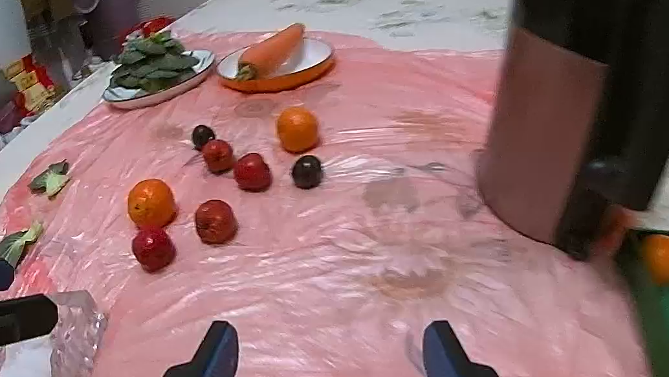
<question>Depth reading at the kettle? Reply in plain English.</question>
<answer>About 168 millimetres from the camera.</answer>
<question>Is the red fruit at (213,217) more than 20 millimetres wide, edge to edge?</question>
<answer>yes</answer>
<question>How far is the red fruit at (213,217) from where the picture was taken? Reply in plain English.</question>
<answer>The depth is 290 millimetres.</answer>
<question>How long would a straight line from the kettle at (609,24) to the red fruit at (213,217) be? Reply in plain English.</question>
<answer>Around 299 millimetres.</answer>
